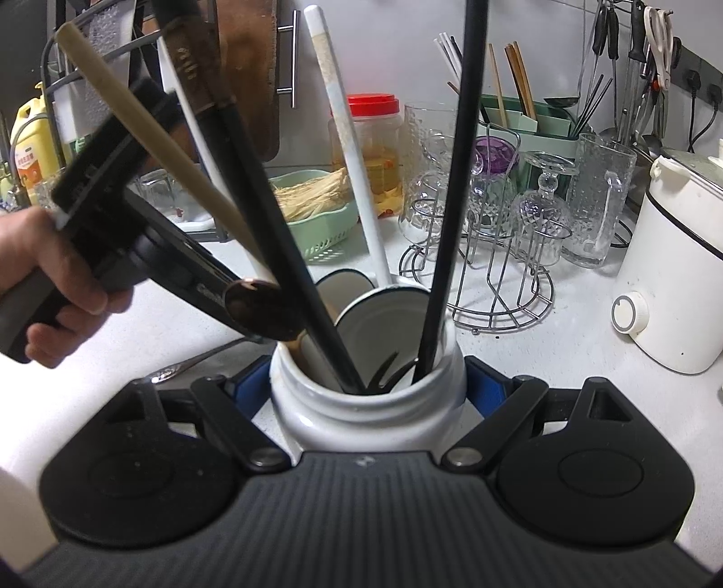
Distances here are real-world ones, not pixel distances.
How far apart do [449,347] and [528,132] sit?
0.353 metres

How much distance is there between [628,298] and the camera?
24.0 centimetres

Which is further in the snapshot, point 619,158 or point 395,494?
point 619,158

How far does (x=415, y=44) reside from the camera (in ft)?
1.283

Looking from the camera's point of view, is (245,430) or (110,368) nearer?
(245,430)

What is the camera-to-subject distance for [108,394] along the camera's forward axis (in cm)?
22.0

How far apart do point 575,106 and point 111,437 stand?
55.8cm

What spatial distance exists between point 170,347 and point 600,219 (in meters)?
0.454

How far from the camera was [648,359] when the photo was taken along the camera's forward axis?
23.5cm

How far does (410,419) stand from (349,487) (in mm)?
51

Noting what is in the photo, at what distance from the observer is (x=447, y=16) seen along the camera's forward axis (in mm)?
359

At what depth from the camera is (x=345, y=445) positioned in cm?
9.3

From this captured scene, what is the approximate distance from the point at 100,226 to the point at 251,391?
0.359 feet

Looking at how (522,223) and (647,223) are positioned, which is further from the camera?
(522,223)

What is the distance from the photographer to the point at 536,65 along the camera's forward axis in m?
0.383

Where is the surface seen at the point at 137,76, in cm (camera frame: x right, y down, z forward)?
(-29.9, -26.4, 30.0)

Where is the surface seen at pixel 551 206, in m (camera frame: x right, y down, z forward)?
(0.186, -0.073, 0.295)

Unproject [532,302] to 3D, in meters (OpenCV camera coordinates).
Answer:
(0.168, 0.024, 0.309)

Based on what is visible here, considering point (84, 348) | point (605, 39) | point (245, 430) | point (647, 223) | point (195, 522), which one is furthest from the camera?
point (605, 39)

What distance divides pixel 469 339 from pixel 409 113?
0.939 ft

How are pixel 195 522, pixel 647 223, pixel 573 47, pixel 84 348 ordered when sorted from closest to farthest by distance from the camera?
pixel 195 522
pixel 647 223
pixel 84 348
pixel 573 47

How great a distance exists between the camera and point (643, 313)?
229 millimetres

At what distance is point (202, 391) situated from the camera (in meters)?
0.076
